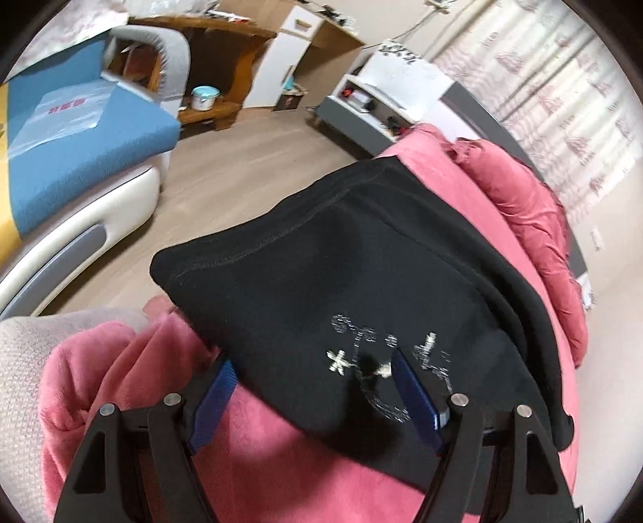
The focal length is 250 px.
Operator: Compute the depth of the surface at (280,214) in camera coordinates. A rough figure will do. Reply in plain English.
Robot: About 0.20 m from the camera.
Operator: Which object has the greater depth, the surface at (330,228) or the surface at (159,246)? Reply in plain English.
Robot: I'd go with the surface at (159,246).
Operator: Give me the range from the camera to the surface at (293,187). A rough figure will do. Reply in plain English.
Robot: The surface at (293,187) sits about 0.98 m away.
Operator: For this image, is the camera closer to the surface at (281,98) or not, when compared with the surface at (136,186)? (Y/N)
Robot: N.
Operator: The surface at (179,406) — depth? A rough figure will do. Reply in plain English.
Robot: Approximately 0.06 m.
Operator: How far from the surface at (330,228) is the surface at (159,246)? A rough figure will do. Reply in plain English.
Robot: Roughly 0.60 m in a straight line.
